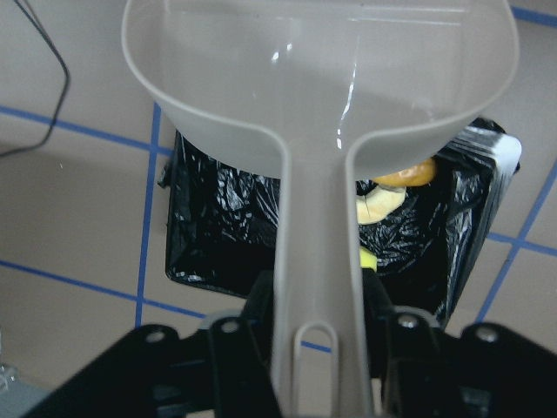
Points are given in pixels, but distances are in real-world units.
Next, the distance between point (407, 312) and point (157, 43).

190 mm

Point (225, 306) is how far from the camera?

550 mm

Find the distance between point (407, 312) and the camera.

111 mm

